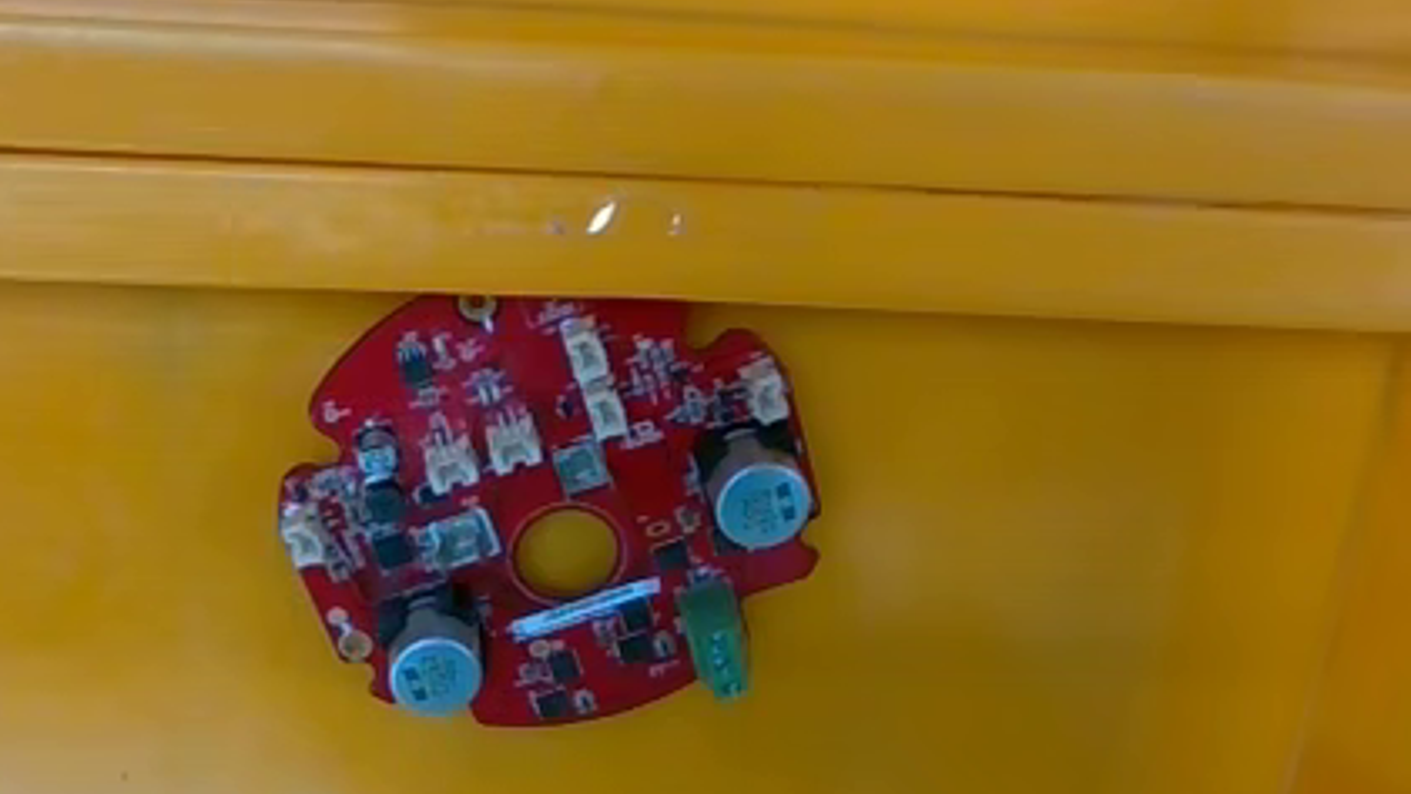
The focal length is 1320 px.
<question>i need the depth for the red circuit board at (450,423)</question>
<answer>Looks like 22.1 cm.</answer>
